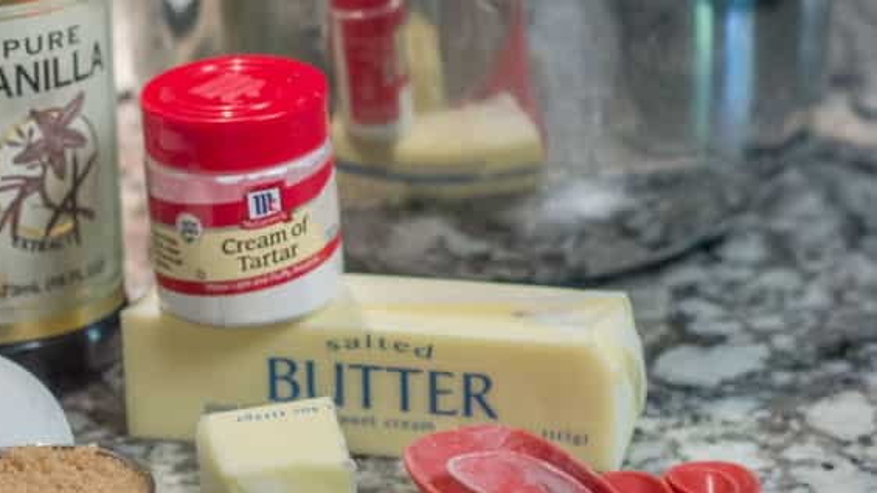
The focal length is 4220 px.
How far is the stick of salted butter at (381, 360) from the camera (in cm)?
105.3
